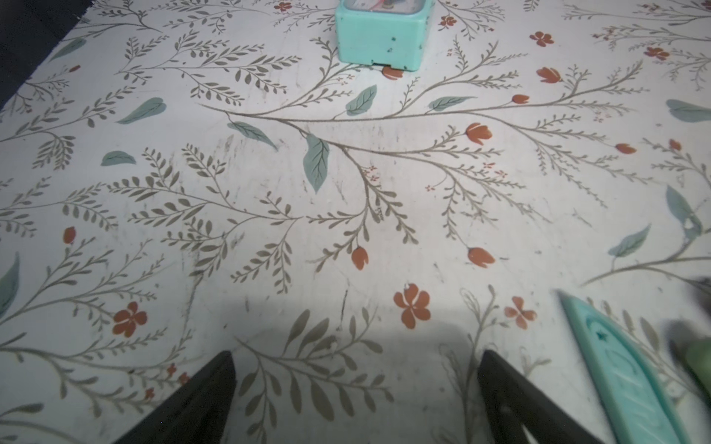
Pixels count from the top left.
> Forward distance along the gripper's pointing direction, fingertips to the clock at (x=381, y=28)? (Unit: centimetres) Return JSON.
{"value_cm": 12.9}
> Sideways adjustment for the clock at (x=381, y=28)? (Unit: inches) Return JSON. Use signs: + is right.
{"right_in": 0.7}
